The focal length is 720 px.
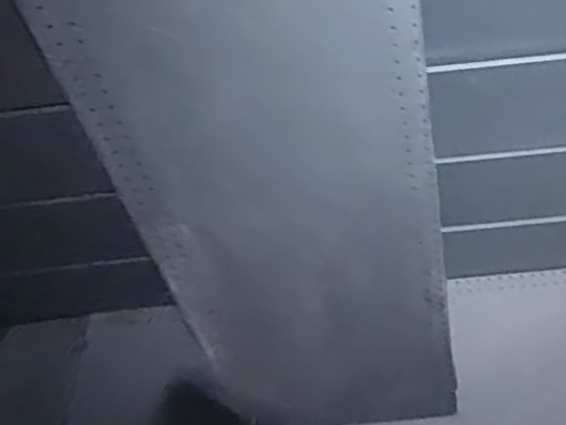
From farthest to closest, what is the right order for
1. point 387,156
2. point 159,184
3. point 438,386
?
point 438,386 > point 159,184 > point 387,156

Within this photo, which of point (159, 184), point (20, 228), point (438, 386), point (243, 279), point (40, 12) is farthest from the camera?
point (20, 228)

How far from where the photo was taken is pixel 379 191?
1.093 metres

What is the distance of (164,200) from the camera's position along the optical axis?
115.0 cm

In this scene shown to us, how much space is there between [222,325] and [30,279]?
1.769 feet

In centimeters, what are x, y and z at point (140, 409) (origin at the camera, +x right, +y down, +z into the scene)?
(-31.7, 45.0, 181.8)

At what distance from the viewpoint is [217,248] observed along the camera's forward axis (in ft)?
4.114

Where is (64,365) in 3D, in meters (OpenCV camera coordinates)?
(-0.498, 0.351, 1.858)

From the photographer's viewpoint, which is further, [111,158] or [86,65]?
[111,158]

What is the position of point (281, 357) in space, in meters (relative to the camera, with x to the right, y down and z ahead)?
(0.005, 0.280, 1.474)

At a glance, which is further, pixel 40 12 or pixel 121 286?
pixel 121 286

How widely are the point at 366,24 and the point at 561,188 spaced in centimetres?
68.8

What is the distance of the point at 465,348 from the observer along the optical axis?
161.1cm

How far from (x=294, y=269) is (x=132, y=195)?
0.319 meters

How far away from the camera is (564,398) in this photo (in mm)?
1522

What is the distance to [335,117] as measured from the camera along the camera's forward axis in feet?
3.249

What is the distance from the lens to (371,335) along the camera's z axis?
1377 millimetres

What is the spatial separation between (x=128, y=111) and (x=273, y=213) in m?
0.307

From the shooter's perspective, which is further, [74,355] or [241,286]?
[74,355]

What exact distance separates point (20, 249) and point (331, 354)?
711 millimetres

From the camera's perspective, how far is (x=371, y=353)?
1418 mm

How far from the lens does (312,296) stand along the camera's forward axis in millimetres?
1330

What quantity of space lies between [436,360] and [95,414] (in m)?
0.866
